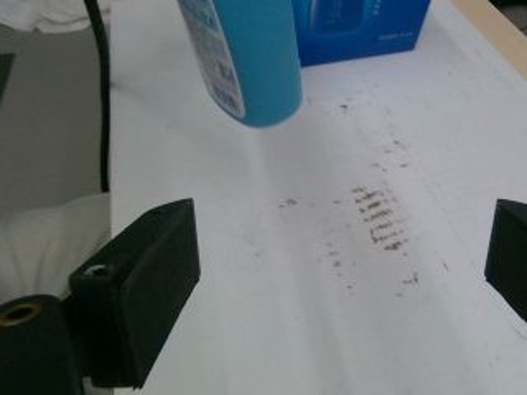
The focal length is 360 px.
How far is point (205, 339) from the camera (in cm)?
27.2
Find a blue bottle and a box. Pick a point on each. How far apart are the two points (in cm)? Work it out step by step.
Blue bottle: pixel (241, 28), depth ~ 14.2 cm
Box: pixel (346, 28), depth ~ 42.4 cm
Gap in the image plane ~ 15.1 cm
Depth gap = 42.4 - 14.2 = 28.2 cm
Straight-line distance = sqrt(gap in the image plane**2 + depth gap**2) = sqrt(15.1**2 + 28.2**2) = 32.0 cm
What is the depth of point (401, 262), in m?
0.312
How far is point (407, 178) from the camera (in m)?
0.362
